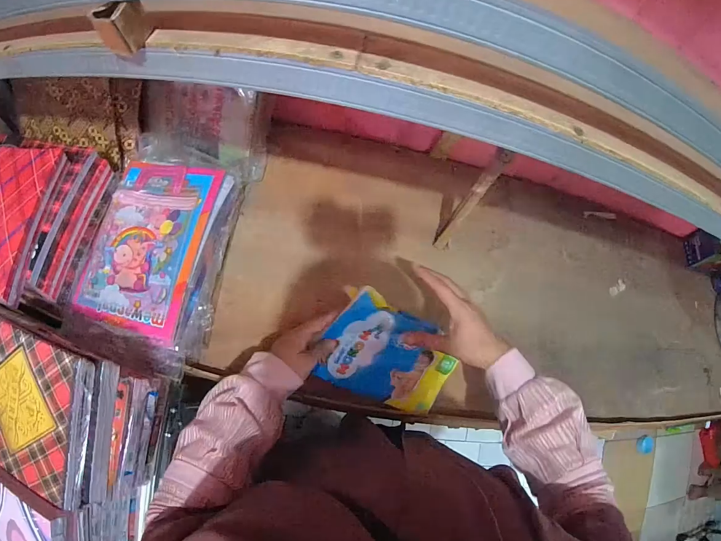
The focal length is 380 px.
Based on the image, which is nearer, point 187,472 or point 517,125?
point 517,125

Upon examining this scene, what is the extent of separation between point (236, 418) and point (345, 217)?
40.5 centimetres

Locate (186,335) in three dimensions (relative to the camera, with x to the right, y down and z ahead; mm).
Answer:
(-259, 99, 516)

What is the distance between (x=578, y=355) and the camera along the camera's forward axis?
0.626m

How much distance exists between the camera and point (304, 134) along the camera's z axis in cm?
68.9

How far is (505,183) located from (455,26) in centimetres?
61.7

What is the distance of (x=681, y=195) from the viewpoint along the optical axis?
245mm

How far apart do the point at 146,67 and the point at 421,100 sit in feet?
0.691

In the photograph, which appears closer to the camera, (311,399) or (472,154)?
(311,399)

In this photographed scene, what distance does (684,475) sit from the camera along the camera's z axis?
3.938 feet

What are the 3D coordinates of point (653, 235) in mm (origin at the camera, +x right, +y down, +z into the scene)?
(759, -78, 758)

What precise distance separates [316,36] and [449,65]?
0.319 feet

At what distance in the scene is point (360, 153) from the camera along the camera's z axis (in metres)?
0.704

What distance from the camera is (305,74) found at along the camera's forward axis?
22.5 cm

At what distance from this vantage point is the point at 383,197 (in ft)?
2.261

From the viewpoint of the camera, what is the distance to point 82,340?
46.5 centimetres

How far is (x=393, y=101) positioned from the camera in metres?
0.235

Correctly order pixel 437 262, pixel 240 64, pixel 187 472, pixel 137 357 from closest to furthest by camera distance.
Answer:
pixel 240 64 → pixel 187 472 → pixel 137 357 → pixel 437 262

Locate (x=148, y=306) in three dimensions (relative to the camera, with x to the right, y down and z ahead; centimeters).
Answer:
(-31.6, 5.8, 49.6)

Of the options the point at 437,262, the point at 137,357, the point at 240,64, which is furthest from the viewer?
the point at 437,262

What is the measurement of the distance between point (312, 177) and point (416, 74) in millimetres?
479

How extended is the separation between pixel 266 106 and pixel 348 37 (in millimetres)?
412

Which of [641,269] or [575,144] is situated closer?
[575,144]
